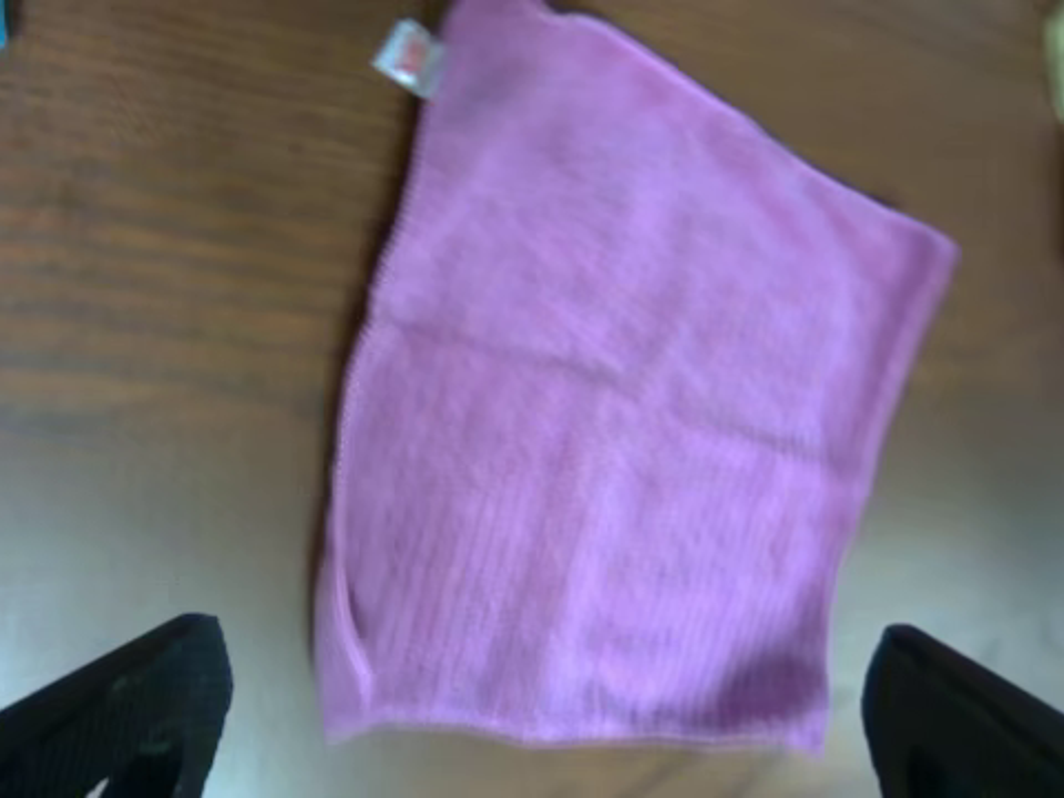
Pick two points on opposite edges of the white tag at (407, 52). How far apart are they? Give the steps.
Real size ≈ 2.1 cm
Edge pixels: (388, 40), (438, 73)
Size in the image = √((438 - 388)² + (73 - 40)²) = 60 px
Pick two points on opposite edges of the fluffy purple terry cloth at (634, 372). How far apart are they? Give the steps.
Real size ≈ 30.3 cm
Edge pixels: (533, 744), (711, 96)
Size in the image = √((711 - 533)² + (744 - 96)²) = 672 px
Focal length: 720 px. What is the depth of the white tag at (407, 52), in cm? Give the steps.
Distance from the camera = focal length × real size / size in the image = 720 × 2.1 / 60 = 25.2 cm
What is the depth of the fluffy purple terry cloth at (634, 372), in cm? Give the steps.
Distance from the camera = focal length × real size / size in the image = 720 × 30.3 / 672 = 32.5 cm
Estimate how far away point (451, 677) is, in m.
0.30
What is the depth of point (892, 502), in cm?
42.8
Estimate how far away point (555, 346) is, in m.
0.30
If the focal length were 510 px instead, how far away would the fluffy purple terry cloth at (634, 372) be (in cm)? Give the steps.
Distance from the camera = focal length × real size / size in the image = 510 × 30.3 / 672 = 23.0 cm
